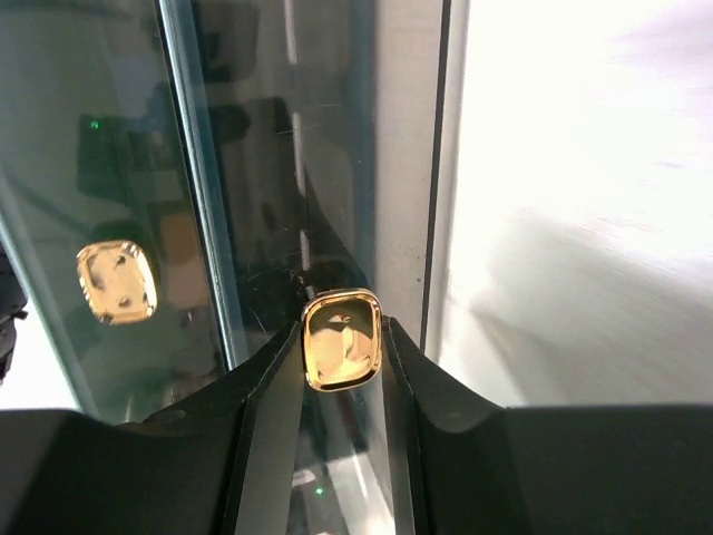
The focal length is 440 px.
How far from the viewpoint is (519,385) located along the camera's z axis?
0.123 metres

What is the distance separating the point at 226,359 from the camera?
24.3cm

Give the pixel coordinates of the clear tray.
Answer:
(279, 167)

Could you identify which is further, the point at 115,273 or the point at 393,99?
the point at 115,273

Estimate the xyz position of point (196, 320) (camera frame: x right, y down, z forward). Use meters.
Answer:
(-0.084, 0.026, 0.227)

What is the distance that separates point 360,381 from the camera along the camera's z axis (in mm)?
142

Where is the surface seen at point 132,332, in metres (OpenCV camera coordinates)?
(-0.113, 0.031, 0.219)

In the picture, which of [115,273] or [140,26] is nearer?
[140,26]

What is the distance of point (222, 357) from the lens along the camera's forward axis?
0.243 m

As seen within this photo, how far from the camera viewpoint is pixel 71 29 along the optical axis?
164 millimetres

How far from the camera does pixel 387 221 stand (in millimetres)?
200

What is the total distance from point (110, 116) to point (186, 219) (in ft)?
0.168

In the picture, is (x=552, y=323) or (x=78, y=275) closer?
(x=552, y=323)

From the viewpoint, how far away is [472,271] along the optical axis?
0.137 m

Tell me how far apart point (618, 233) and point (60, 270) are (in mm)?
216

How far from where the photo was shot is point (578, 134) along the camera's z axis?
0.090 m

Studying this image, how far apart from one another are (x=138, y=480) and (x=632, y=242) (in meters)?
0.086

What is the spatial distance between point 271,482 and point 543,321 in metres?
0.073
